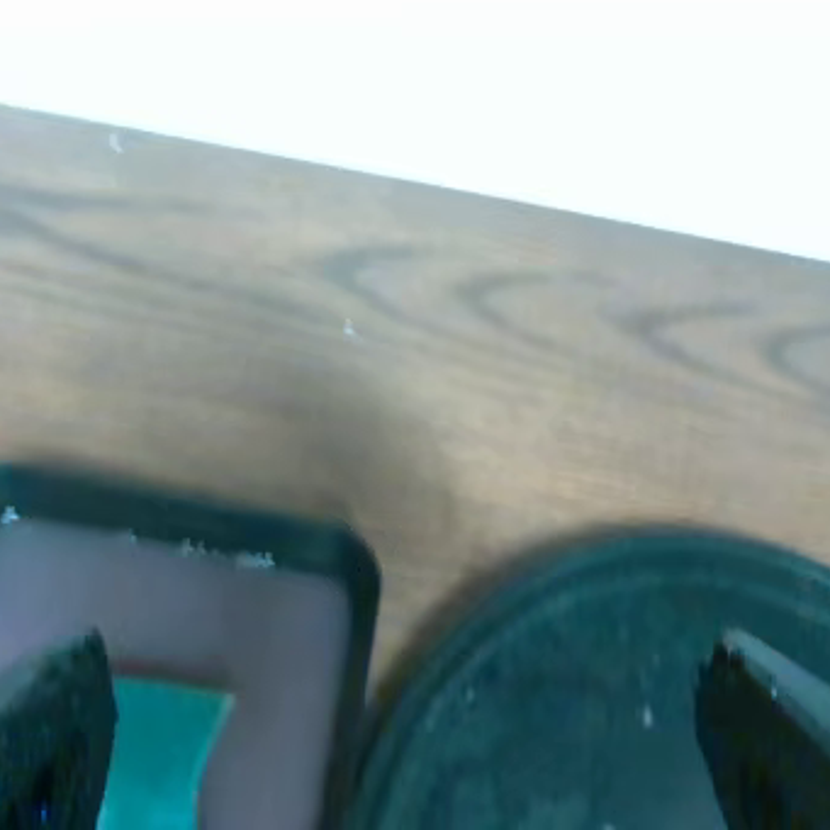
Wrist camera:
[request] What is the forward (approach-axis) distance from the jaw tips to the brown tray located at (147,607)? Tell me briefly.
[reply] Around 20.1 centimeters to go.
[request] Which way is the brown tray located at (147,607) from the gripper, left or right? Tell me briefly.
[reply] Left!
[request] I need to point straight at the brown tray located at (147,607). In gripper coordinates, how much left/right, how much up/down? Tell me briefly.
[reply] Shift 11.5 centimeters left and 16.7 centimeters down.
